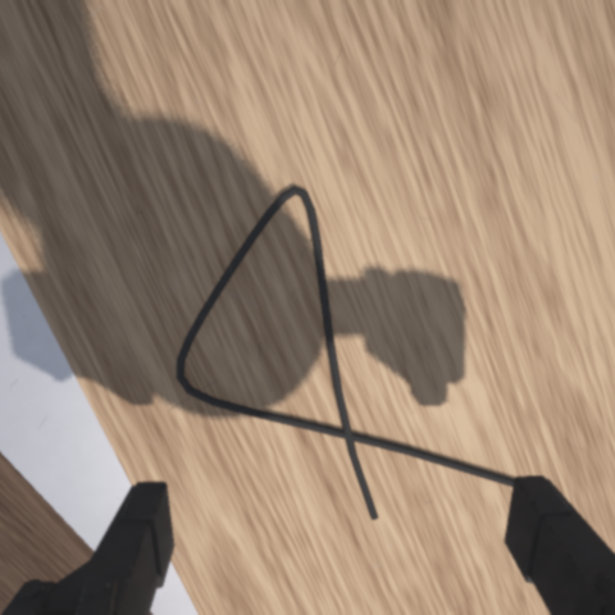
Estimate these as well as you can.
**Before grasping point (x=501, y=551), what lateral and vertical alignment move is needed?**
Shift it 3.1 inches right and 2.5 inches down.

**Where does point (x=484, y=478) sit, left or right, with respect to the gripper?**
right

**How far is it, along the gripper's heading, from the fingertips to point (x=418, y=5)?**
Estimated 3.2 inches.

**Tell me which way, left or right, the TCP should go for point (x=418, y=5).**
It's right for point (x=418, y=5).

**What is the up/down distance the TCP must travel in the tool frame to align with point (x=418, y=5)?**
Point (x=418, y=5) is 6.2 inches up.

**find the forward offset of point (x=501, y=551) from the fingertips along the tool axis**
Point (x=501, y=551): 1.8 inches.

